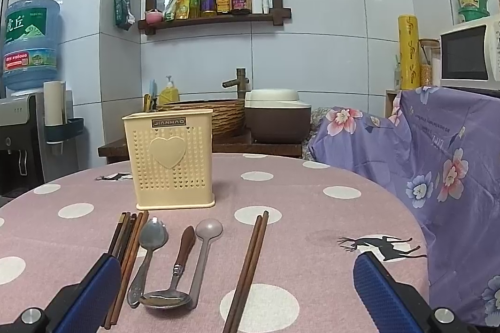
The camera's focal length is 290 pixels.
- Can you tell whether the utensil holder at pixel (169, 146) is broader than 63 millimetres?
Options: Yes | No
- Yes
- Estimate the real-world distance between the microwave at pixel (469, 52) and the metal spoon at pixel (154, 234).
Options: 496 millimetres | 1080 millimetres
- 1080 millimetres
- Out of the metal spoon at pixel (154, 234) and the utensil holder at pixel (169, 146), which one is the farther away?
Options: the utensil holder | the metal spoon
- the utensil holder
